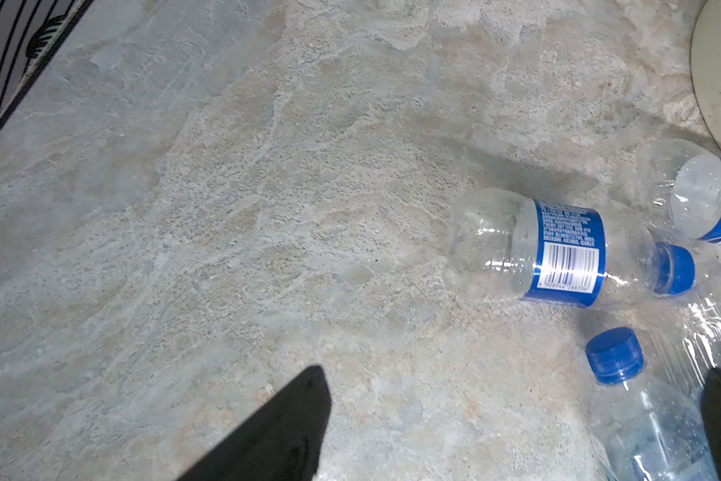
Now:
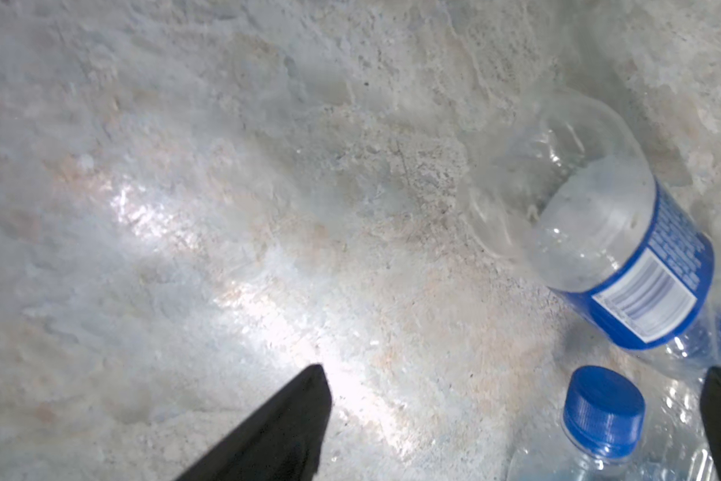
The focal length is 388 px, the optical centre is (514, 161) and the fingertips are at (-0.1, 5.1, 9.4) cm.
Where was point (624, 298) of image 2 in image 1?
[554, 275]
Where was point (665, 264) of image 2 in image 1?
[563, 243]
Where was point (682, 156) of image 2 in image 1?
[580, 171]
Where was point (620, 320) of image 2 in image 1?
[564, 289]
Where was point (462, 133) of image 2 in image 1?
[439, 250]
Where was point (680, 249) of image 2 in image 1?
[570, 229]
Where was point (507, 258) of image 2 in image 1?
[504, 301]
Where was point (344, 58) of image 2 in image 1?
[359, 255]
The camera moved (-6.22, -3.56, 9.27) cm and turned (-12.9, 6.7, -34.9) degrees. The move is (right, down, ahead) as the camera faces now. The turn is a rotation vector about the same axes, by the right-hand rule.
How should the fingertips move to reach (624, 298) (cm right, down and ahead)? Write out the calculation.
Same point in image 1: (554, 275)
Lens distortion: small
Without the rotation = (554, 275) rotated by (12.9, -6.7, 34.9) degrees = (466, 179)
Disparity in x = 466 - 624 = -158 px
Pixels from centre = 466 - 514 = -48 px
Depth = (focal length * move right - pixels from centre * move ahead) / disparity = (388 * (-6.22) - (-48) * 9.27) / (-158) = (-2413.36 - (-444.96)) / (-158) = -1968.4 / (-158) = 12.5 cm
Right of the camera ≈ 3.5 cm
Down from the camera ≈ 4.1 cm
From the fingertips = (right, down, depth) - fingertips = (3.5, 4.1, 12.5) - (-0.1, 5.1, 9.4) = (3.6, -1.0, 3.1) cm
Between the fingers? no
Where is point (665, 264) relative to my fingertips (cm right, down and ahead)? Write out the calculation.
Same point in image 1: (563, 243)
Lens distortion: small
Without the rotation = (563, 243) rotated by (12.9, -6.7, 34.9) degrees = (491, 159)
Disparity in x = 491 - 665 = -174 px
Pixels from centre = 491 - 514 = -23 px
Depth = (focal length * move right - pixels from centre * move ahead) / disparity = (388 * (-6.22) - (-23) * 9.27) / (-174) = (-2413.36 - (-213.21)) / (-174) = -2200.15 / (-174) = 12.6 cm
Right of the camera ≈ 4.9 cm
Down from the camera ≈ 3.1 cm
From the fingertips = (right, down, depth) - fingertips = (4.9, 3.1, 12.6) - (-0.1, 5.1, 9.4) = (5.0, -2.0, 3.2) cm
Between the fingers? no
